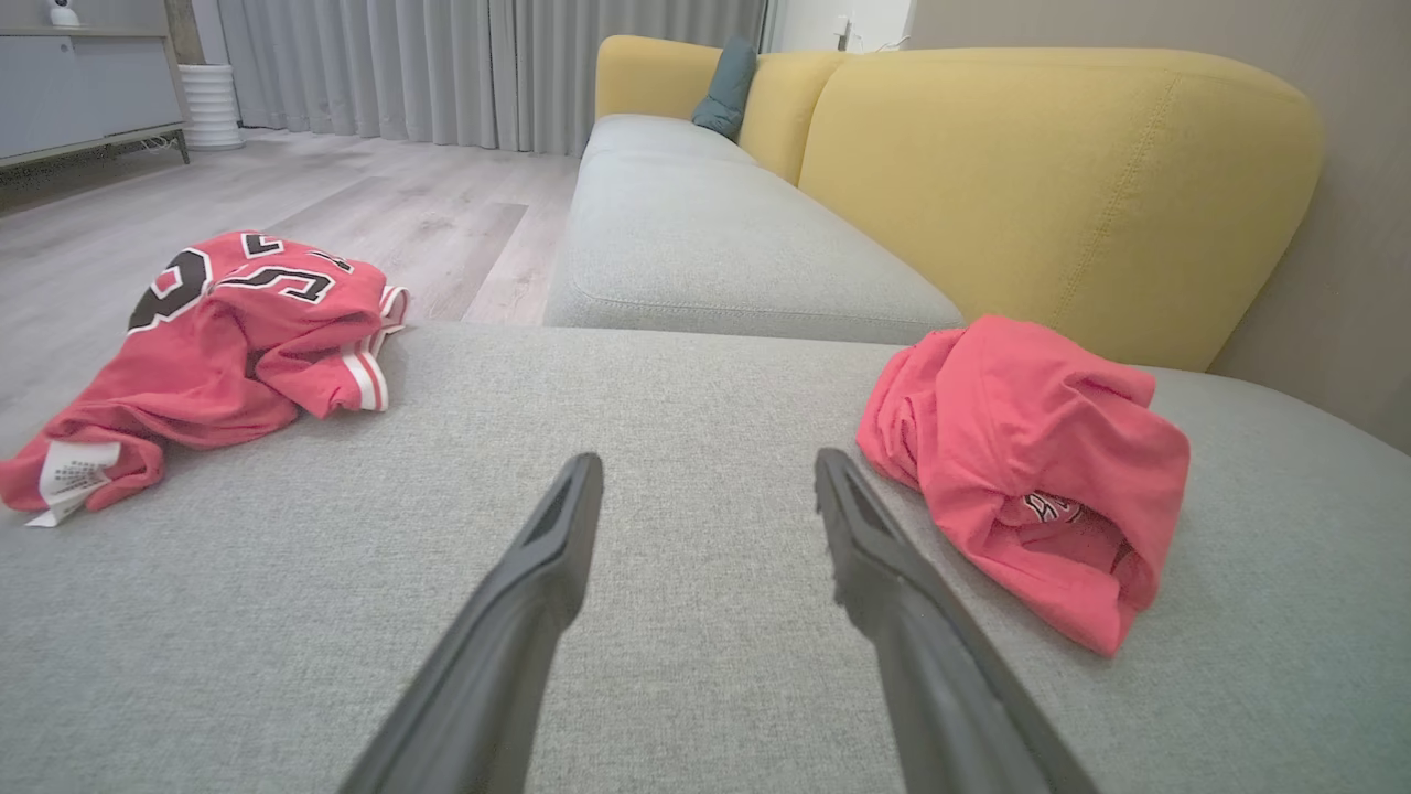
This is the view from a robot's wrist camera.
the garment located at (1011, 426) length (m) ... 0.17
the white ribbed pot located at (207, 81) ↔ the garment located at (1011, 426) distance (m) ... 3.55
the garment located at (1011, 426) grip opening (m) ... 0.11
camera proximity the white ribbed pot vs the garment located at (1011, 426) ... garment
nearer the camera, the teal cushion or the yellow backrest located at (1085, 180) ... yellow backrest
